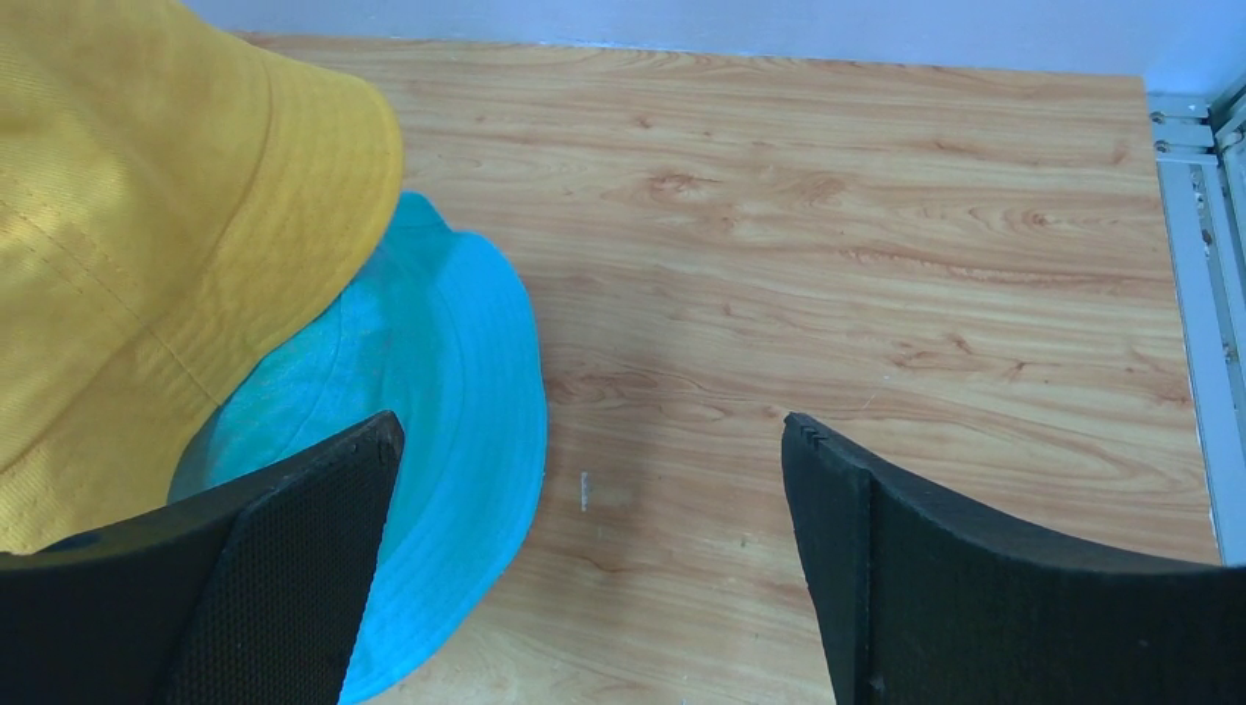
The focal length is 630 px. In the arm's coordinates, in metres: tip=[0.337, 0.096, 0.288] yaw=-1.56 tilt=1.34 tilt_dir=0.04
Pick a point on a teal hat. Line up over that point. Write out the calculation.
Teal hat: pixel (418, 348)
Going straight down, the gripper lands at: (654, 577)
Error right in the picture ≈ -0.090 m
Error up in the picture ≈ 0.071 m
Picture right, in the arm's axes = (cos(yaw), sin(yaw)) = (cos(-1.56), sin(-1.56)) = (0.011, -1.000)
Picture up, in the arm's axes = (-sin(yaw), cos(yaw)) = (1.000, 0.011)
Move = error right · picture right + error up · picture up = -0.090 · (0.011, -1.000) + 0.071 · (1.000, 0.011) = (0.070, 0.091) m
New position = tip + move = (0.337, 0.096) + (0.070, 0.091) = (0.407, 0.187) m
Distance to move = √(0.070² + 0.091²) = 0.115 m
Lined up to begin with (within 0.02 m)? 0.115 ≥ 0.02, so no
